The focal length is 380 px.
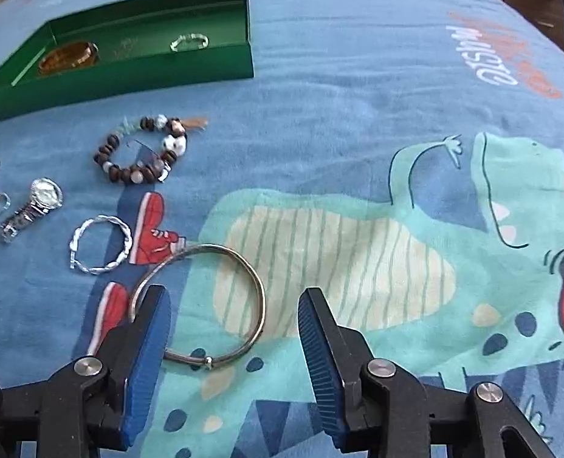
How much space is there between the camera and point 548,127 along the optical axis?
249 mm

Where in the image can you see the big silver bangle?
[220, 307]

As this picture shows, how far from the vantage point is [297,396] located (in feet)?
0.510

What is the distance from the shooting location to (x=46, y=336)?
16.8 centimetres

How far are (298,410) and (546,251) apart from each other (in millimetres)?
169

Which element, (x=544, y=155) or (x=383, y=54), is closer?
(x=544, y=155)

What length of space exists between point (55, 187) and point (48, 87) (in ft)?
0.413

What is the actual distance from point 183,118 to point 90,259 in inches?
4.94

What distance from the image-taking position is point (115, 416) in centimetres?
6.4

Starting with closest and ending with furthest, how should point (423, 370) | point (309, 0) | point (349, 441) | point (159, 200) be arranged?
point (349, 441)
point (423, 370)
point (159, 200)
point (309, 0)

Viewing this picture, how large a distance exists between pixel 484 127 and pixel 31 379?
1.104ft

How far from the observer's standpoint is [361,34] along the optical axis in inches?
14.00

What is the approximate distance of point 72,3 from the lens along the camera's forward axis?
1.795 ft

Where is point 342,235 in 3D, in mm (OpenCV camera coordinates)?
(33, 4, 200)

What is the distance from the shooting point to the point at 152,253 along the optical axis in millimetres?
201

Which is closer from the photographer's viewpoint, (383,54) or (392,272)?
(392,272)

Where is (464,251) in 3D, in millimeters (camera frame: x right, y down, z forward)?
(104, 14, 195)

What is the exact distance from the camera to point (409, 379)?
0.076 meters
